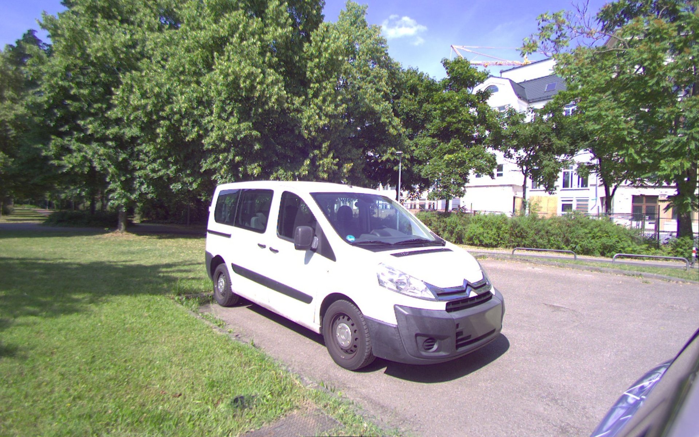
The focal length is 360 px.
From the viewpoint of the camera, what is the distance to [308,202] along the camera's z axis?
409cm

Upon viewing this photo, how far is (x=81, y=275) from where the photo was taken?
630 cm

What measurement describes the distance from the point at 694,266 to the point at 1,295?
17.8 m

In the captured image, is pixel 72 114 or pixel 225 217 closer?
pixel 225 217

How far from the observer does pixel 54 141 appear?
1527 centimetres

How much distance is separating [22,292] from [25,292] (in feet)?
0.17

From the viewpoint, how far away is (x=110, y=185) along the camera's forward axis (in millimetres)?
14980

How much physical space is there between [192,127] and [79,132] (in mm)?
7068

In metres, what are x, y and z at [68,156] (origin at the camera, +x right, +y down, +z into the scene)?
(-11.92, -2.42, 15.59)

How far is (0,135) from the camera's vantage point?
2703cm

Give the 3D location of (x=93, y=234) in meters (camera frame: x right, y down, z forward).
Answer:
(-11.98, 0.92, 17.23)

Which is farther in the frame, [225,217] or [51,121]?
[51,121]

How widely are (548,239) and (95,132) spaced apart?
64.4 ft

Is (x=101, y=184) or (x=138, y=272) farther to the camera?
(x=101, y=184)

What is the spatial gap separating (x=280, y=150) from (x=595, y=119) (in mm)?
12990

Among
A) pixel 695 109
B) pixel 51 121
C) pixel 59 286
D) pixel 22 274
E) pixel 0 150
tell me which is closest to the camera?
pixel 59 286

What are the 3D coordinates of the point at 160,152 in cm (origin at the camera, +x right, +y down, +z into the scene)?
(-690, -221, 1352)

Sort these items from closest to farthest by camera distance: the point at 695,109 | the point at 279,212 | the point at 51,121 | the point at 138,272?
the point at 279,212, the point at 138,272, the point at 695,109, the point at 51,121

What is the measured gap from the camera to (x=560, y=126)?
716 inches

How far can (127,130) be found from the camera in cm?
1484

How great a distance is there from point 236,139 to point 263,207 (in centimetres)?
767

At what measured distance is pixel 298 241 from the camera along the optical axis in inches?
151

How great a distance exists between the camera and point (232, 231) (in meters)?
5.49
